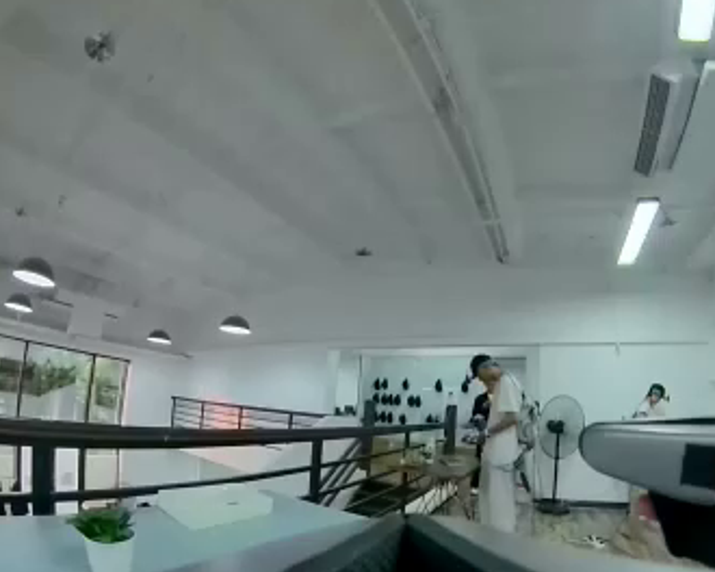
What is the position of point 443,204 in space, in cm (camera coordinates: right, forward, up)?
(99.6, 385.5, 99.0)

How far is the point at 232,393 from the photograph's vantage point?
6618 mm

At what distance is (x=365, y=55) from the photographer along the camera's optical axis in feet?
7.567

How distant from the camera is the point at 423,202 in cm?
389.8

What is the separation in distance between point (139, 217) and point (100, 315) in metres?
2.661

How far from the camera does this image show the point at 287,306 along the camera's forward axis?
631.5cm

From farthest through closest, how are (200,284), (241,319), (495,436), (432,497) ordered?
(200,284), (241,319), (432,497), (495,436)

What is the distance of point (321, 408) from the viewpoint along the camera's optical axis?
213.11 inches

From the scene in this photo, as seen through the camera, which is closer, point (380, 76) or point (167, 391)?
point (380, 76)

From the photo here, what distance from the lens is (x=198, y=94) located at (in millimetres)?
2758

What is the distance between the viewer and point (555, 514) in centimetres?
270.8

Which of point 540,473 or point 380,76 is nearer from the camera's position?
point 380,76

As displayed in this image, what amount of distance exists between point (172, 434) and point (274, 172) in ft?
10.572

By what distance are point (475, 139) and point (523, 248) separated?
7.284 feet

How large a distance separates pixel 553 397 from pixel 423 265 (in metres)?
2.765

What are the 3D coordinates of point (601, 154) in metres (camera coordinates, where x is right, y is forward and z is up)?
(2.179, 2.549, 1.321)

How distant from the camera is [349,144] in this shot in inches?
126.58

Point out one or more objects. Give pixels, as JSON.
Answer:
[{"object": "plant", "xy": [102, 538]}]
